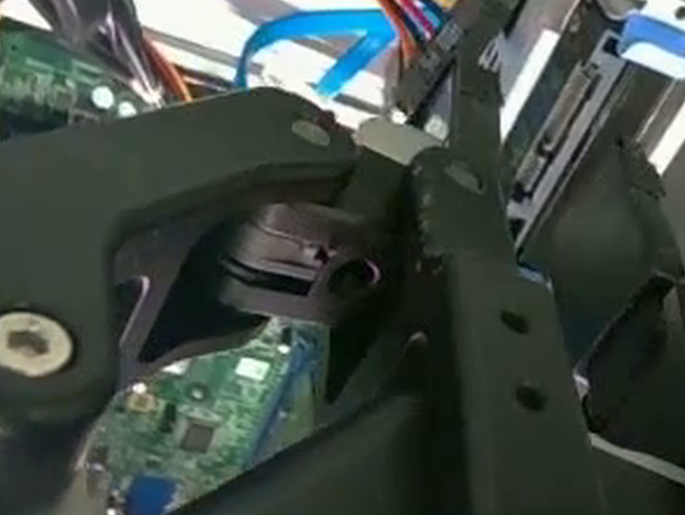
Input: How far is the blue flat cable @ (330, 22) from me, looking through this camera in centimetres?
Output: It's roughly 23.9 cm from the lens.
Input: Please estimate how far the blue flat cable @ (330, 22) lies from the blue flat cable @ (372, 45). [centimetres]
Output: I'd say 6.0 cm.
